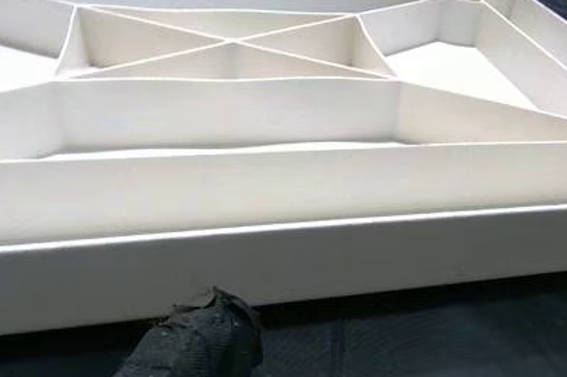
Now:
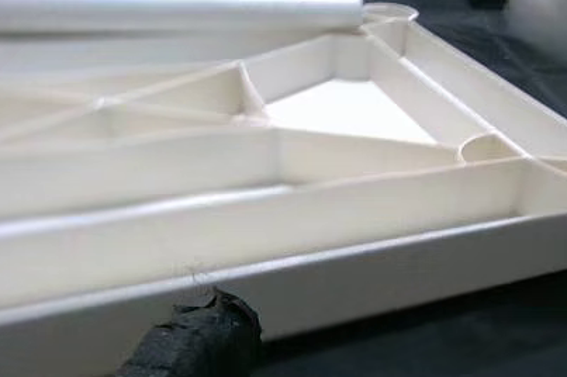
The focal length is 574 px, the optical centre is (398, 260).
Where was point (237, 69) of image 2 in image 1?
[353, 21]
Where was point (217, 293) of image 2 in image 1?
on the gripper
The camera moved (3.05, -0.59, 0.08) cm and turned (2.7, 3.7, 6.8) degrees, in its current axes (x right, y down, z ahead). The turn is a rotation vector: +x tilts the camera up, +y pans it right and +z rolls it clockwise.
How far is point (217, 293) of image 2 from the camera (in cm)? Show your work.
In image 1: it moves with the camera, so can't triangulate
Depth by eye ~ 9.3 cm
